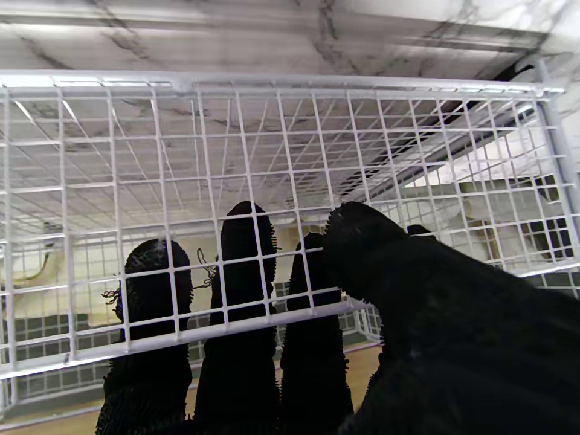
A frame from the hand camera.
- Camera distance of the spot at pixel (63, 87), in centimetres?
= 11
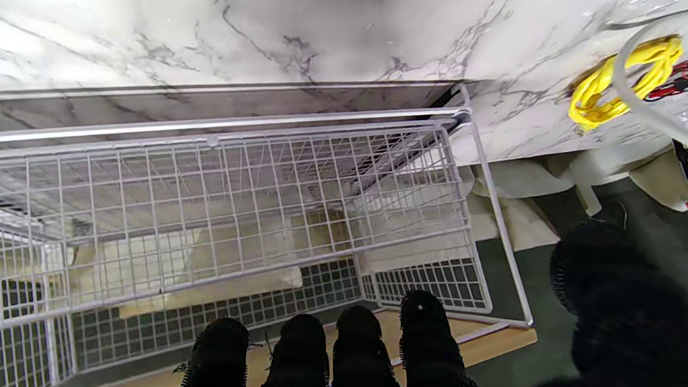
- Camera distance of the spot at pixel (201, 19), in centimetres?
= 15
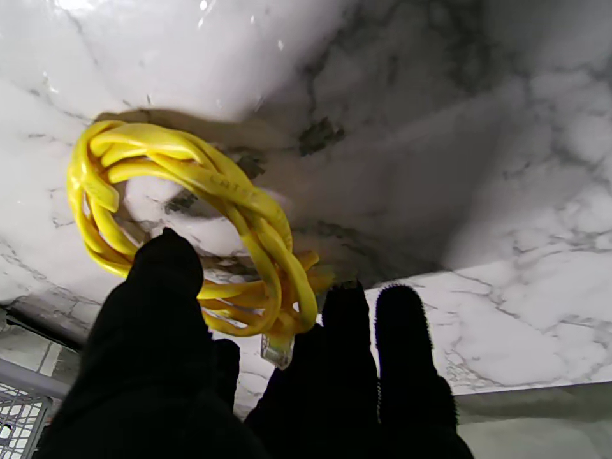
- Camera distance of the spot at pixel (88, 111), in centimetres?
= 9
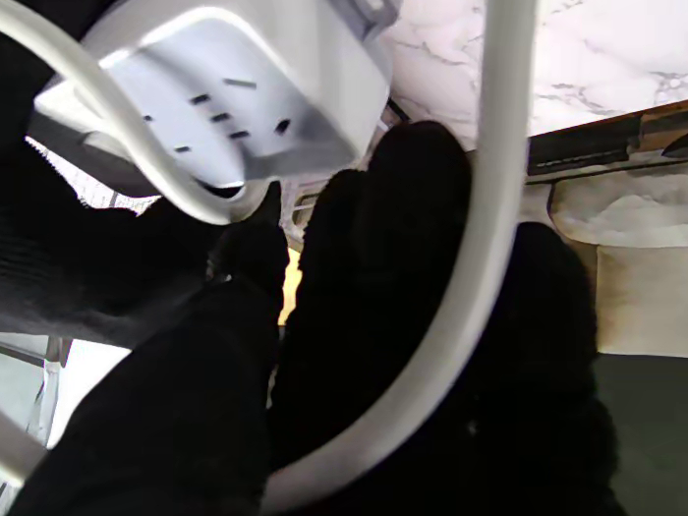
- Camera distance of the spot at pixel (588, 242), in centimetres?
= 77
